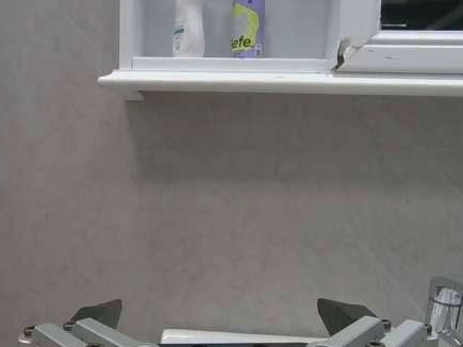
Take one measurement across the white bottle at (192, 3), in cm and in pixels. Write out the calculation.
Actual size ≈ 3.5 cm
Edges: (176, 3), (202, 3)
Apparent size = 202 − 176 = 26 px
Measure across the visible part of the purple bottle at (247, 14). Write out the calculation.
Actual size ≈ 4.2 cm
Edges: (232, 14), (264, 15)
Apparent size = √((264 − 232)² + (15 − 14)²) = 32 px
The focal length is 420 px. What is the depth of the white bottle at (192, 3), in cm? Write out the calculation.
Depth = focal length × actual size / apparent size = 420 × 3.5 / 26 = 56.5 cm
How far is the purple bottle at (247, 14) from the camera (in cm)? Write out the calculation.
Depth = focal length × actual size / apparent size = 420 × 4.2 / 32 = 55.1 cm
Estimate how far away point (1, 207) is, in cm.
67.5
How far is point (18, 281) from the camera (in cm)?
68.8
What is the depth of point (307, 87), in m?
0.500
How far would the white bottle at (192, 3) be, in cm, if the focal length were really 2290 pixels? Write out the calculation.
Depth = focal length × actual size / apparent size = 2290 × 3.5 / 26 = 308.3 cm
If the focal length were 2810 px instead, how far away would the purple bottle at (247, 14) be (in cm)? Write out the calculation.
Depth = focal length × actual size / apparent size = 2810 × 4.2 / 32 = 368.8 cm
